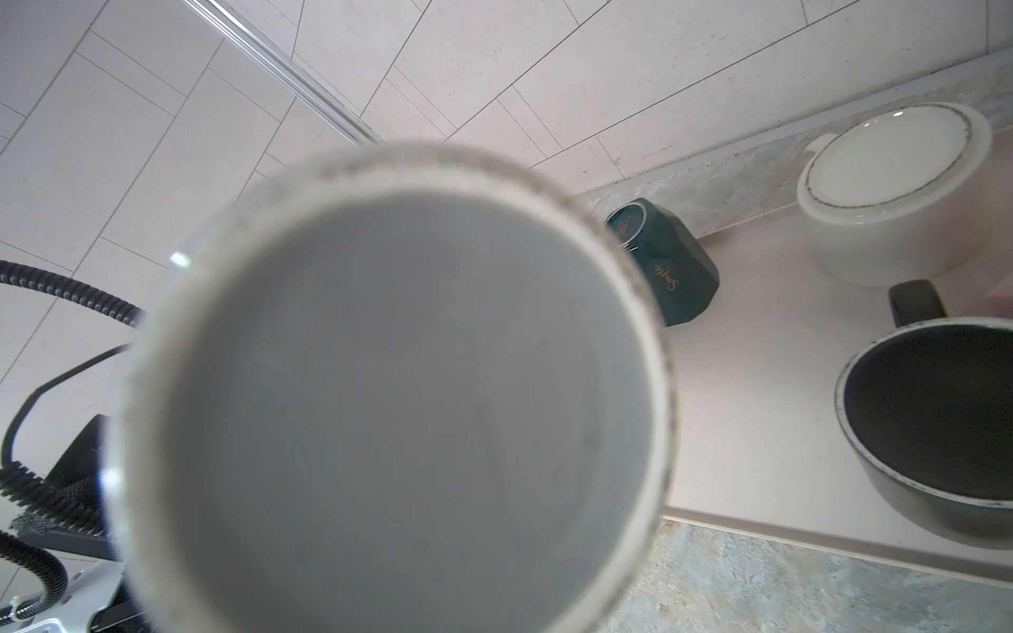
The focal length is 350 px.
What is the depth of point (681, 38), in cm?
36.3
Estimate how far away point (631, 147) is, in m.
0.491
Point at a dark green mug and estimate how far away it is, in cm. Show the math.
Pixel: (667, 274)
Opposite edges: (634, 200), (701, 313)
Span in the image = sqrt((701 - 634)^2 + (313 - 200)^2) = 131 px
Actual span: about 13.2 cm
Distance = focal length * actual span / span in the image = 350 * 13.2 / 131 = 35.3 cm
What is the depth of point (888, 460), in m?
0.165
